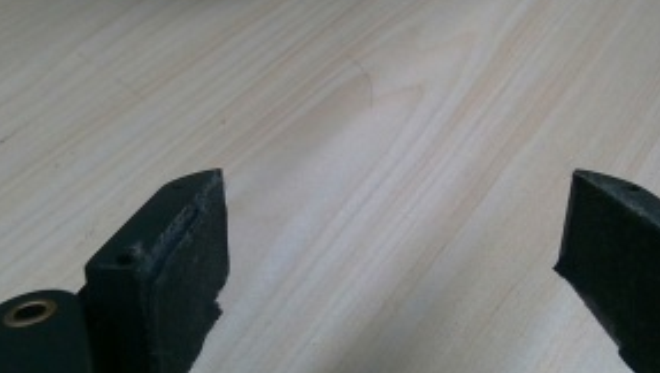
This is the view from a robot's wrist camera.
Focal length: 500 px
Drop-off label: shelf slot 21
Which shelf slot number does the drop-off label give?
The label gives shelf slot 21.

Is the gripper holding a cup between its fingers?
No, there is no cup between the fingers.

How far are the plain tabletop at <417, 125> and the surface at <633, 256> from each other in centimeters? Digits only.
12.5

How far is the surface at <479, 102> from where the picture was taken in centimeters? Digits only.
20.6

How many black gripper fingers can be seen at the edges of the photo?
There are two black gripper fingers.

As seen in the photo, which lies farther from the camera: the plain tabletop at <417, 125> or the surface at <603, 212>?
plain tabletop at <417, 125>

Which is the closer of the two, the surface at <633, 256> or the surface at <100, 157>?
surface at <633, 256>

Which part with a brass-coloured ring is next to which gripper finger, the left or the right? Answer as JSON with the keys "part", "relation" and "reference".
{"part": "black part with a brass-coloured ring", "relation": "next to", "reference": "left gripper finger"}

